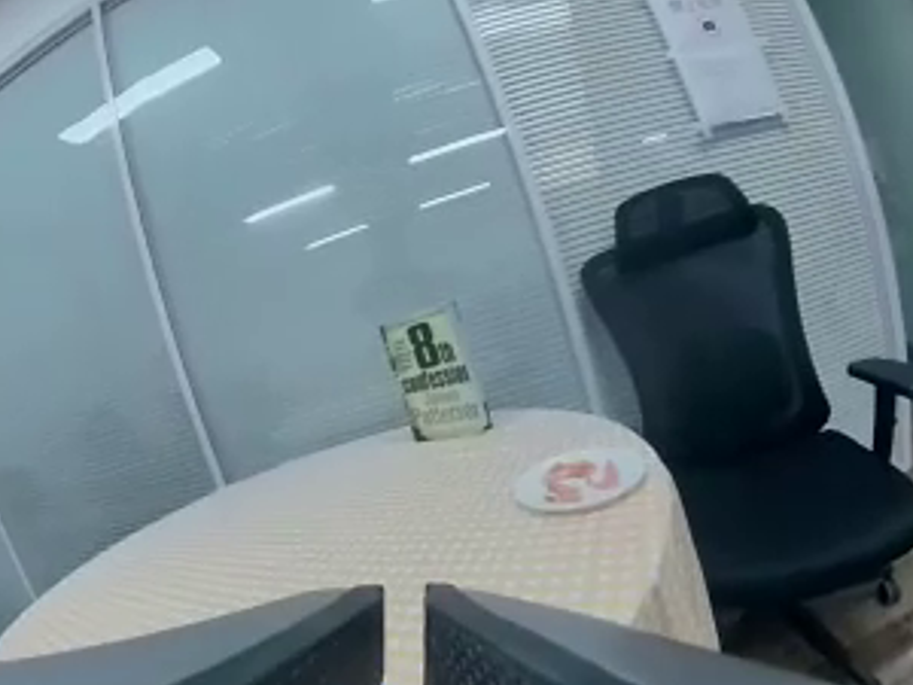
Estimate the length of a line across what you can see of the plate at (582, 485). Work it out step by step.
True size ≈ 16.1 cm
Edge pixels: (516, 496), (652, 462)
Size in pixels = √((652 − 516)² + (496 − 462)²) = 140 px
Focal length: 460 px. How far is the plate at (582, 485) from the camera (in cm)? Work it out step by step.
Distance from the camera = focal length × true size / size in pixels = 460 × 16.1 / 140 = 52.9 cm
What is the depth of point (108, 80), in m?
1.21
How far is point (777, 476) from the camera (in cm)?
80.9
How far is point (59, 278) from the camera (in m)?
1.30
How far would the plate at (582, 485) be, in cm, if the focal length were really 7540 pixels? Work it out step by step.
Distance from the camera = focal length × true size / size in pixels = 7540 × 16.1 / 140 = 867.1 cm
